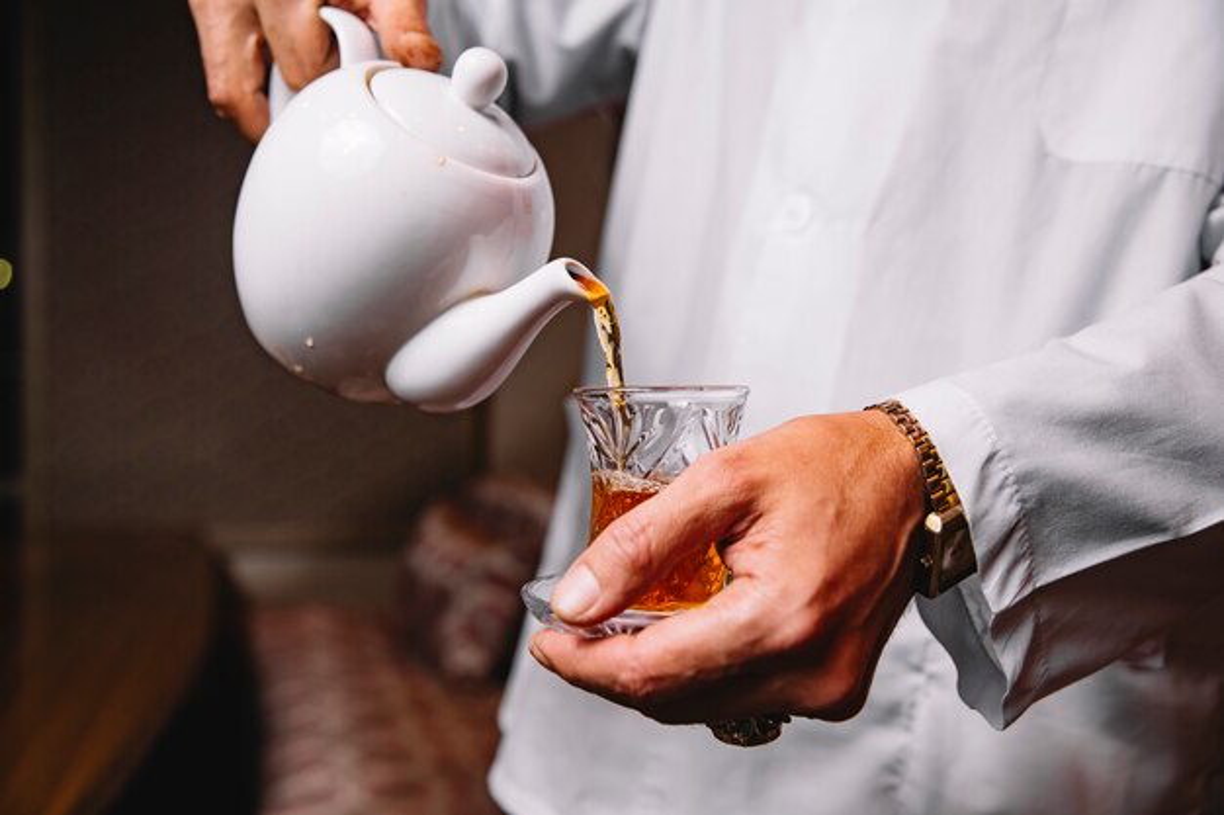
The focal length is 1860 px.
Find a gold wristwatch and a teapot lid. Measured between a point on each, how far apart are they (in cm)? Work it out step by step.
Gold wristwatch: pixel (939, 516), depth ≈ 65.2 cm
Teapot lid: pixel (458, 114), depth ≈ 71.2 cm
Difference across the image ≈ 22.9 cm
Depth difference = 71.2 − 65.2 = 6.0 cm
Total distance = √(difference across the image² + depth difference²) = √(22.9² + 6.0²) = 23.7 cm
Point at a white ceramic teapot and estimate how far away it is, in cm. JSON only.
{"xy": [399, 231], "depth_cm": 69.1}
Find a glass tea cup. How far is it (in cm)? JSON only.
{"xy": [640, 473], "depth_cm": 69.5}
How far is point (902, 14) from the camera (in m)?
0.828
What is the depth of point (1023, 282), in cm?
80.2
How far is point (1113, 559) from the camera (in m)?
0.706
